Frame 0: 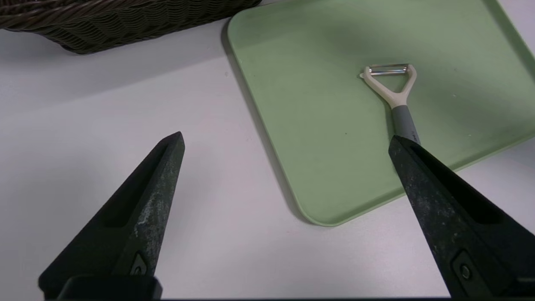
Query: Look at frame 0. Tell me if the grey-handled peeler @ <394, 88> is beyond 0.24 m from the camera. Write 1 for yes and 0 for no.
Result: 1
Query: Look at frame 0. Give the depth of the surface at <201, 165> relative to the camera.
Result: around 0.291 m
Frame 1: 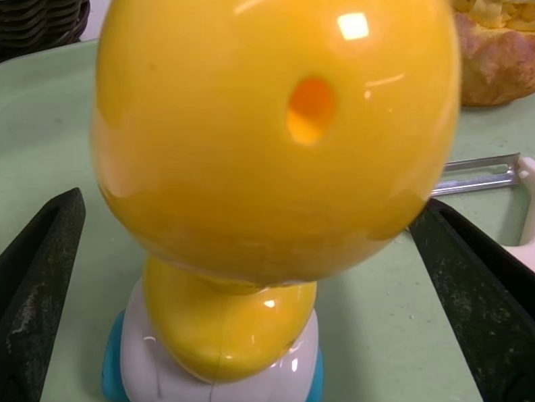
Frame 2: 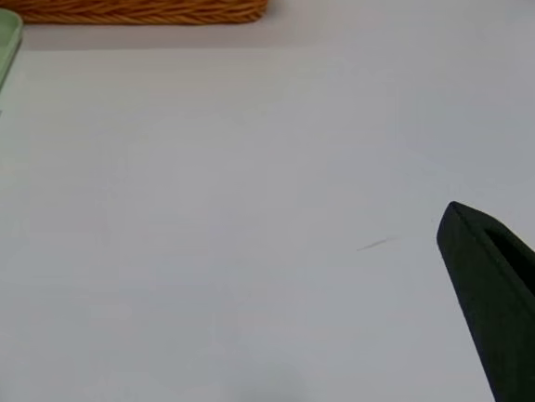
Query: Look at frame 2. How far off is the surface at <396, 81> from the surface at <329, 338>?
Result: around 0.219 m
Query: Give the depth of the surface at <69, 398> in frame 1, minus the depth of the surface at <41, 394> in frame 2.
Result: -0.078 m
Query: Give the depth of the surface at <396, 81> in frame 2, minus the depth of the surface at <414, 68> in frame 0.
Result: 0.060 m
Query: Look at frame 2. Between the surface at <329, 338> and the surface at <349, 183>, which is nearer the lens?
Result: the surface at <329, 338>
